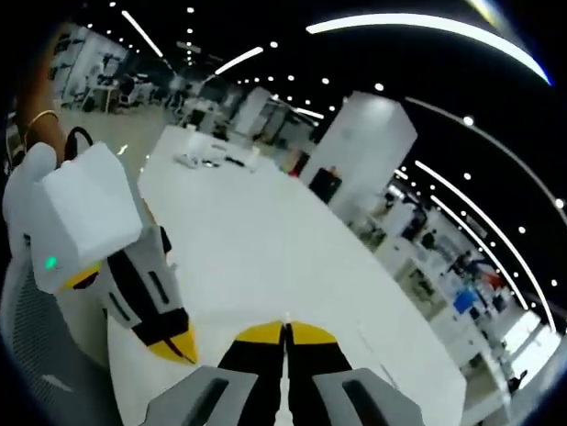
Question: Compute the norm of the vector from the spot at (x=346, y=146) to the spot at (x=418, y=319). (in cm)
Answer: Approximately 261.3 cm.

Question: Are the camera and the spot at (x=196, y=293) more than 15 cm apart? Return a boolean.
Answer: True

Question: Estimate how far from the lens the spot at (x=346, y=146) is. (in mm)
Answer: Approximately 2642 mm.

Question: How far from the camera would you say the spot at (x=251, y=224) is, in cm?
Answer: Approximately 54.6 cm.

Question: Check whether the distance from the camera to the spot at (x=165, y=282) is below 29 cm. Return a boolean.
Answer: True

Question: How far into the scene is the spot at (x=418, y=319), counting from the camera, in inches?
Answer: Approximately 17.5 in.

